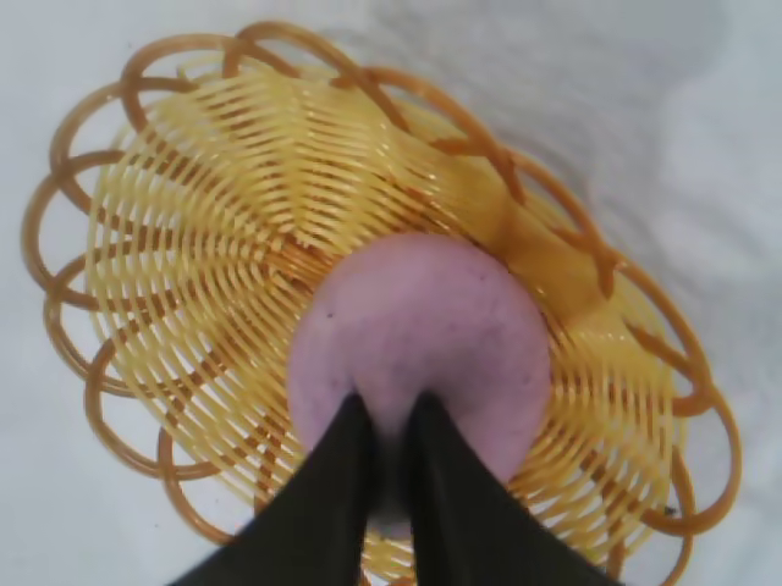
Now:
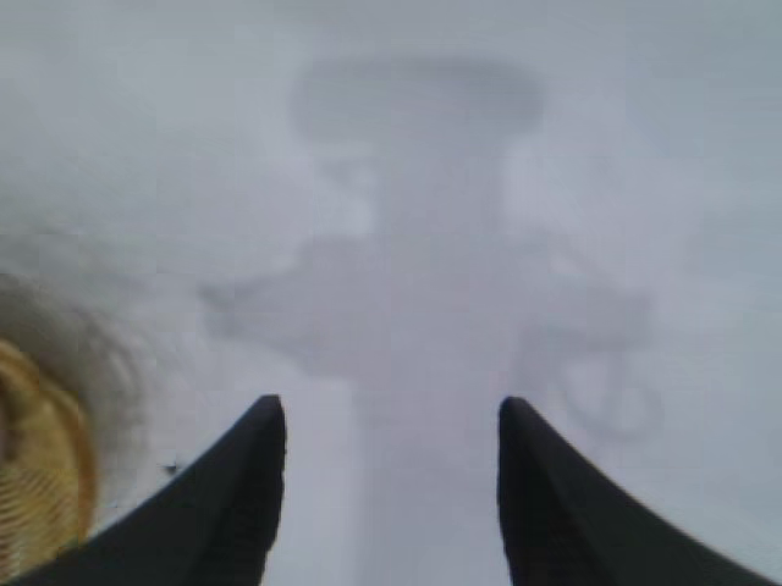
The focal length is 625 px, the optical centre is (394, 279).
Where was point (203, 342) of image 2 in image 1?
out of view
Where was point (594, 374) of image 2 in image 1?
out of view
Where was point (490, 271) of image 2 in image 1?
out of view
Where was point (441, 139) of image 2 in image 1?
out of view
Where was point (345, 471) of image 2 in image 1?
out of view
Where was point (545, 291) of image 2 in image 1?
out of view
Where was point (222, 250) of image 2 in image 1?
out of view
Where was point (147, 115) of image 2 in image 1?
out of view
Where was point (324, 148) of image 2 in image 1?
out of view
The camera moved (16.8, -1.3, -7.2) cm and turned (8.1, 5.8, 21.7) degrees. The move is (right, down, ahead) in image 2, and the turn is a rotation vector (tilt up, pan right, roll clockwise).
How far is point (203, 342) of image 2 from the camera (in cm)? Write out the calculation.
Same point in image 1: out of view, so can't triangulate
Estimated depth ≈ 23.9 cm
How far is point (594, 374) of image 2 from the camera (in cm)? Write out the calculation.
Same point in image 1: out of view, so can't triangulate
Estimated depth ≈ 23.5 cm
